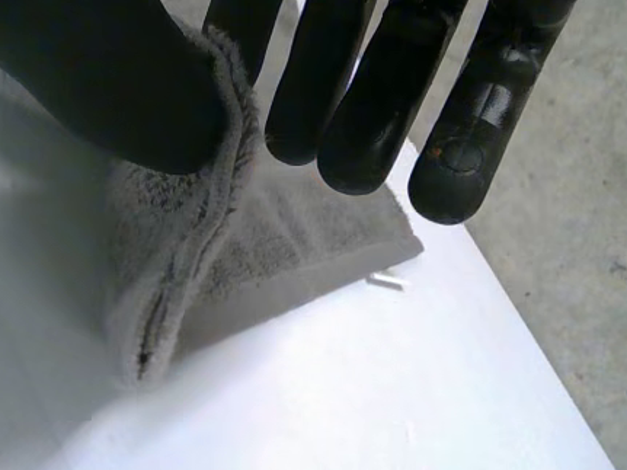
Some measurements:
### What's the camera depth reading for pixel 562,379? Answer in meters.
Roughly 0.621m.

### Depth estimate for pixel 242,275, please. Answer in meters.
Roughly 0.249m.

### Depth order question: does pixel 441,325 come after pixel 549,73 going away from the camera? Write 1 for yes and 0 for no.
0

### If you stretched a string from pixel 525,141 straight to pixel 213,437, how long would it be? Answer in meters.
Roughly 0.507m.

